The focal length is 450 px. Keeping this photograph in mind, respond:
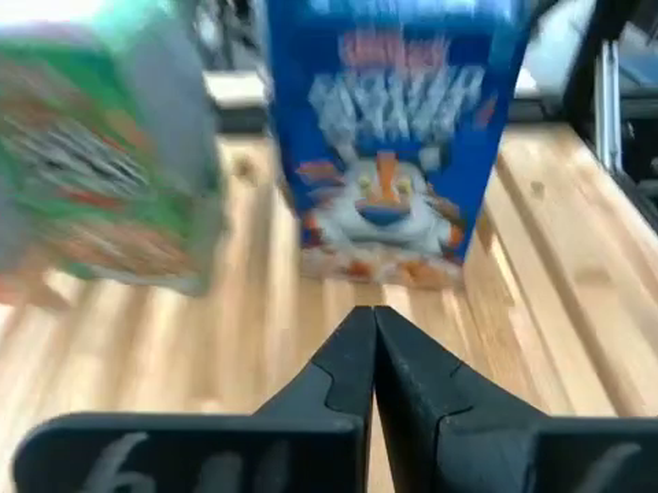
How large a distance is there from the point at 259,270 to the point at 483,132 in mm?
120

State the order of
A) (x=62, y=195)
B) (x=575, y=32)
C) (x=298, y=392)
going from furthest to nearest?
(x=575, y=32), (x=62, y=195), (x=298, y=392)

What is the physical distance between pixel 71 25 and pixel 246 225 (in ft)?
0.419

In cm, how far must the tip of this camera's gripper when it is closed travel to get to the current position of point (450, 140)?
7.1

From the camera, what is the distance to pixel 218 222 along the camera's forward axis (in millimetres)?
220

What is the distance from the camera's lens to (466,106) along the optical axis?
0.447 feet

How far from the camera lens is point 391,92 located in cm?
13.5

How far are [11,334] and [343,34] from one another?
0.597 ft

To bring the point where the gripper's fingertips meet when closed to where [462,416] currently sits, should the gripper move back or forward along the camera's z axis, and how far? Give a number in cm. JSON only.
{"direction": "back", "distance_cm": 5.3}

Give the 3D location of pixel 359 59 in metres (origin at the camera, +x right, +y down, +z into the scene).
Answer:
(0.009, -0.054, 0.129)

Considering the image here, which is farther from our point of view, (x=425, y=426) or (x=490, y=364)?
(x=490, y=364)

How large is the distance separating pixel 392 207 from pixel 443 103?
4.5cm

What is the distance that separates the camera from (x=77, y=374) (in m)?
0.177

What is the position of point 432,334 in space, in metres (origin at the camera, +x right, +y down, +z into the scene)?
(0.044, 0.038, 0.187)

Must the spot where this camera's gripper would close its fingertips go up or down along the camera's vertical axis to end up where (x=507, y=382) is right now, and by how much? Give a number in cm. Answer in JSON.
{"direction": "down", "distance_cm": 3.3}

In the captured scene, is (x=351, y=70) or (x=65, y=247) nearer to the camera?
(x=351, y=70)

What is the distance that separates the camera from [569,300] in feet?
0.649

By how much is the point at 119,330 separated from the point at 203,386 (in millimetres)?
48

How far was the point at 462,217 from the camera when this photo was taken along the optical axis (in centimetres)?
16.8

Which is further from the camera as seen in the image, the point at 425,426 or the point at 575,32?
the point at 575,32

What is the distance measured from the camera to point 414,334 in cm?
8.6

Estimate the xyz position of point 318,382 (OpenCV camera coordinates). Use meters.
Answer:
(-0.002, 0.020, 0.066)

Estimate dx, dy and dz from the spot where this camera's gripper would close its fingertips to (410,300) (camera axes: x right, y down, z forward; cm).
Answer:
(2.5, 0.5, 9.1)

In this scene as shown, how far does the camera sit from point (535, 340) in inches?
7.23

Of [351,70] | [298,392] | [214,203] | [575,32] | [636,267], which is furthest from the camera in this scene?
[575,32]

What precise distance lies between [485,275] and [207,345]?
13.0 centimetres

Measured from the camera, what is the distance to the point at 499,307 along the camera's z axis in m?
0.196
